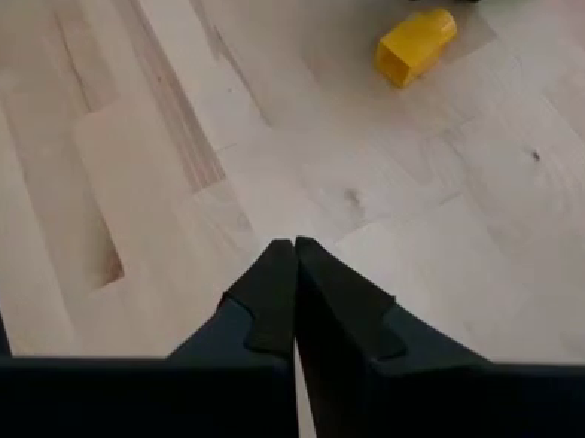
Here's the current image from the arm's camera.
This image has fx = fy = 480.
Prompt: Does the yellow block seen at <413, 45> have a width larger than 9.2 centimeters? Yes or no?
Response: No

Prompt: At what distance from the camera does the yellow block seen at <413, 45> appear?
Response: ~33.9 centimeters

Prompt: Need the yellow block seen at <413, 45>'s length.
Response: ~6.3 centimeters

